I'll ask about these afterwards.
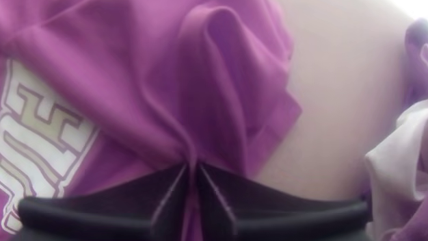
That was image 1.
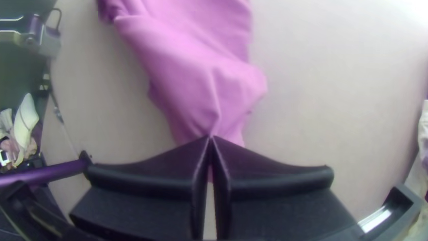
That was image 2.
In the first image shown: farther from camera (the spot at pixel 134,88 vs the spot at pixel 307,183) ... The spot at pixel 307,183
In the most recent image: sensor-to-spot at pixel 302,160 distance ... 169 mm
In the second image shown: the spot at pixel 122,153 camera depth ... 238 mm
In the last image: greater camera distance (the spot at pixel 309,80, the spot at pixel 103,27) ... The spot at pixel 103,27
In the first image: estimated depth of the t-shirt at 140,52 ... 113 mm
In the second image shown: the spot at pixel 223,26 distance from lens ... 162 mm
